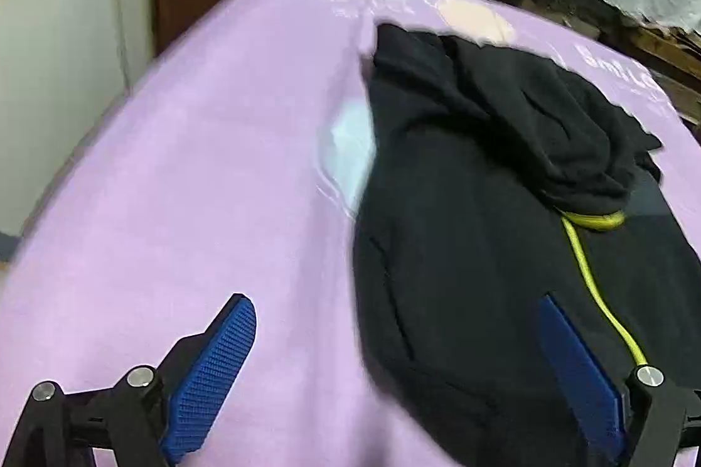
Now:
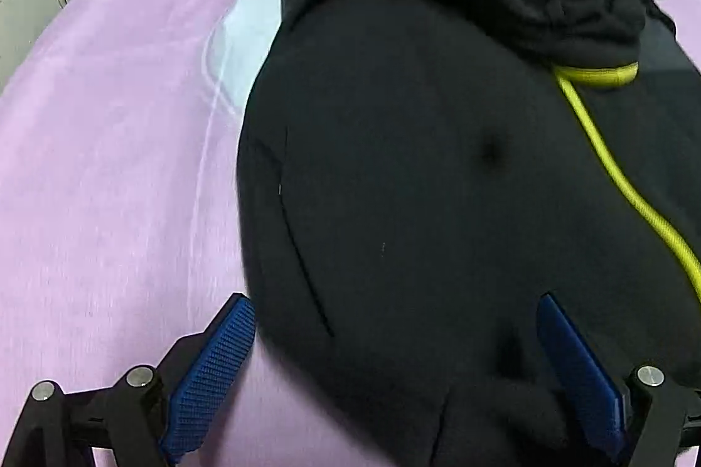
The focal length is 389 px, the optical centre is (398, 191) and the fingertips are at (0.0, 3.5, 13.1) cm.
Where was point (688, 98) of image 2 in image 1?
[661, 240]
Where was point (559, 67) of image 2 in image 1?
[567, 213]
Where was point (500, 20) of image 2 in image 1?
[532, 171]
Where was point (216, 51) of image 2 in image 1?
[329, 157]
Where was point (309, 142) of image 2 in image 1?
[409, 249]
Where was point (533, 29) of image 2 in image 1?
[554, 183]
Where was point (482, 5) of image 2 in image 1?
[521, 157]
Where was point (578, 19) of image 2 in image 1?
[586, 177]
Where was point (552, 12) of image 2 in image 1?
[569, 173]
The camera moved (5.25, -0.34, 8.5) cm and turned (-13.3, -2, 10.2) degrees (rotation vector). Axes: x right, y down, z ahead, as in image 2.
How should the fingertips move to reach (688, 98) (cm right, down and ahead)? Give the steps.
Match in image 1: (661, 240)
Lens distortion: too large to triangulate
Depth ≈ 22.6 cm
Right of the camera ≈ 21.8 cm
Down from the camera ≈ -7.0 cm
From the fingertips = (right, down, depth) - fingertips = (21.8, -7.0, 22.6) - (0.0, 3.5, 13.1) = (21.8, -10.5, 9.5) cm
Between the fingers? no
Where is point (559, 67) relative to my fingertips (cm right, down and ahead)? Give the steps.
Match in image 1: (567, 213)
Lens distortion: noticeable, but triangulation still works here
Corrected for the turn = (567, 213) rotated by (13.3, 2, -10.2) degrees = (581, 89)
Parallax in x = 581 - 559 = 22 px
Pixels from centre = 581 - 398 = 183 px
Depth = (focal length * move right - pixels from centre * move ahead) / parallax = (389 * 5.25 - 183 * 8.5) / 22 = (2042.25 - 1555.5) / 22 = 486.75 / 22 = 22.1 cm
Right of the camera ≈ 10.1 cm
Down from the camera ≈ -7.8 cm
From the fingertips = (right, down, depth) - fingertips = (10.1, -7.8, 22.1) - (0.0, 3.5, 13.1) = (10.1, -11.3, 9.0) cm
Between the fingers? no
